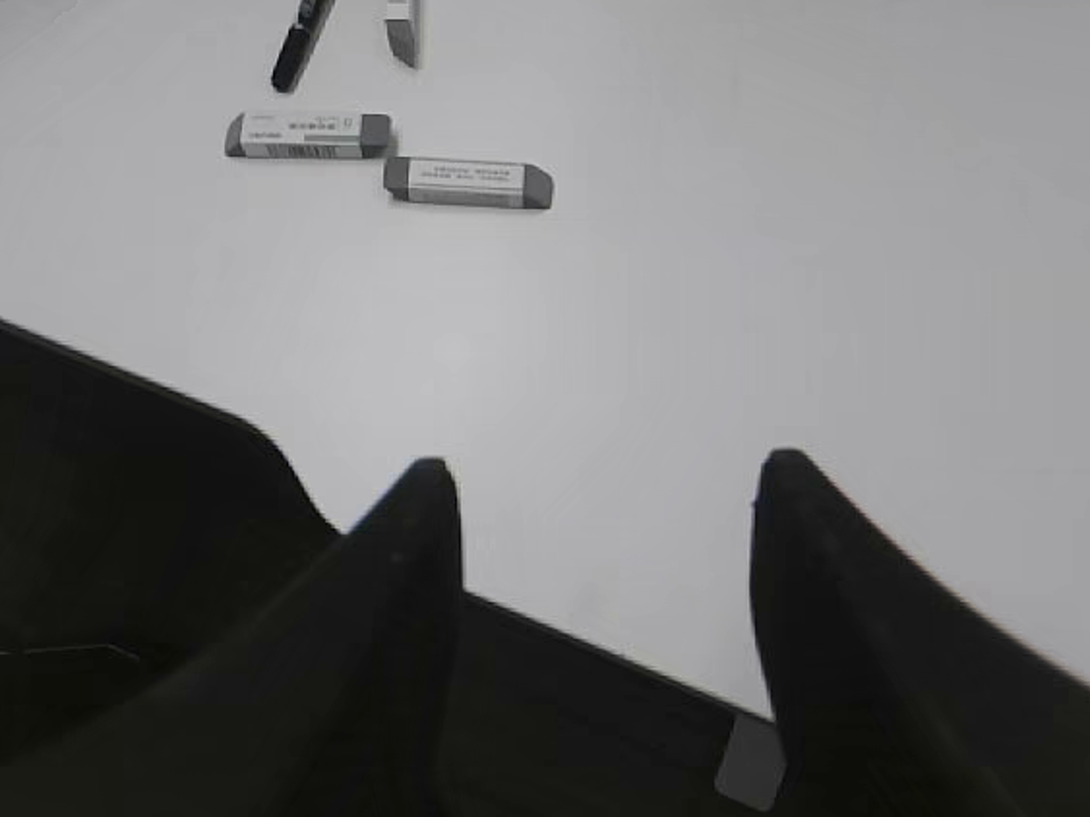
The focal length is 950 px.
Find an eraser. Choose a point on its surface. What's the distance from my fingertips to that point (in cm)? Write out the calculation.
Where the fingertips would meet: pixel (614, 527), depth: about 12.1 cm
Eraser: pixel (440, 181), depth: about 36.4 cm
Ahead = object depth - fingertip depth = 36.4 - 12.1 = 24.3 cm
Right of the fingertips: about -6.9 cm
Down from the fingertips: about -8.2 cm
Total distance = sqrt(ahead^2 + right^2 + down^2) = sqrt(24.3^2 + (-6.9)^2 + (-8.2)^2) = 26.6 cm
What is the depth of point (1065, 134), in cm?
40.4
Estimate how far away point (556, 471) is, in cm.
32.8
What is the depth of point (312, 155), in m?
0.375
